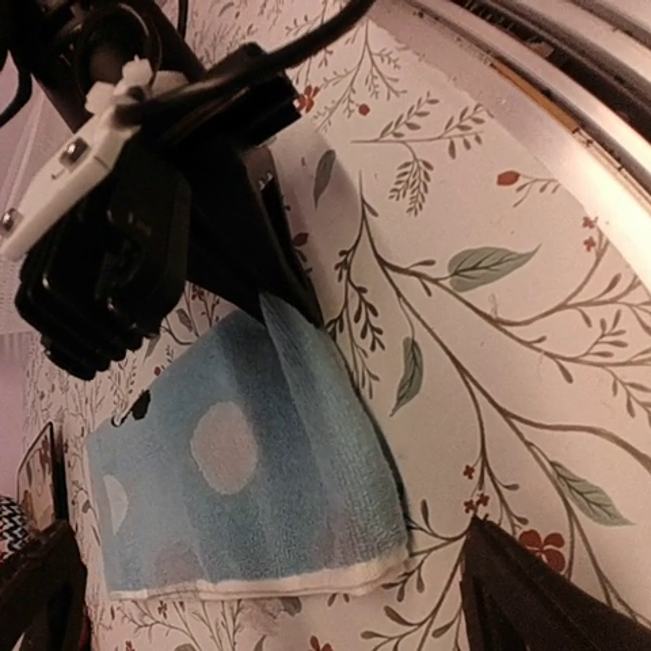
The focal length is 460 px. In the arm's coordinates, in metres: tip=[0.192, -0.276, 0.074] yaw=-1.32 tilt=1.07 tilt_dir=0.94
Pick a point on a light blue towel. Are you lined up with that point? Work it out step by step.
Light blue towel: at (250, 487)
Going straight down, the gripper lands at: (434, 516)
Gap right in the image: about -0.087 m
Gap up in the image: about 0.008 m
Image right, in the arm's axes = (cos(yaw), sin(yaw)) = (cos(-1.32), sin(-1.32)) = (0.248, -0.969)
Image up, in the arm's axes = (-sin(yaw), cos(yaw)) = (0.969, 0.248)
Move = gap right * image right + gap up * image up = -0.087 * (0.248, -0.969) + 0.008 * (0.969, 0.248) = (-0.014, 0.086) m
Goal = tip + move = (0.192, -0.276) + (-0.014, 0.086) = (0.178, -0.190) m
Distance to move = sqrt((-0.014)^2 + 0.086^2) = 0.087 m
Lined up (within 0.02 m)? 0.087 >= 0.02, so no
